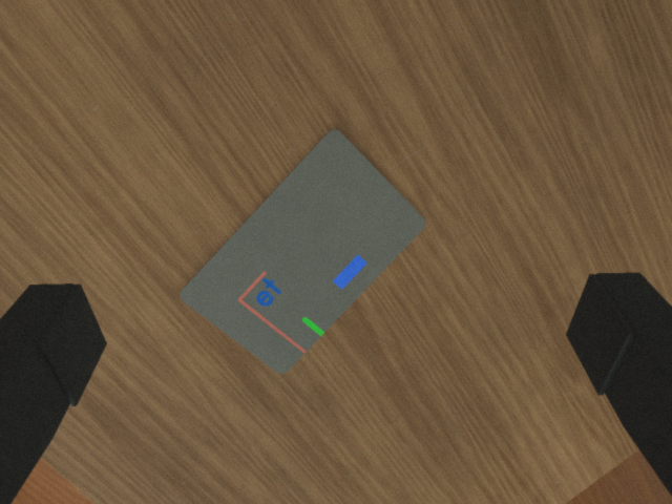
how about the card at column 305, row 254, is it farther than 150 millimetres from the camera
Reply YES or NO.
YES.
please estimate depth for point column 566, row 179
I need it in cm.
Approx. 20.1 centimetres.
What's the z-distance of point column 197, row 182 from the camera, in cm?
Approx. 17.1 centimetres.
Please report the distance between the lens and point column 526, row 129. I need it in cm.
Approx. 19.2 centimetres.
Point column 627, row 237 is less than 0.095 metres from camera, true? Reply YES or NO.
NO.
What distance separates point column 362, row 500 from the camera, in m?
Approx. 0.222 metres.
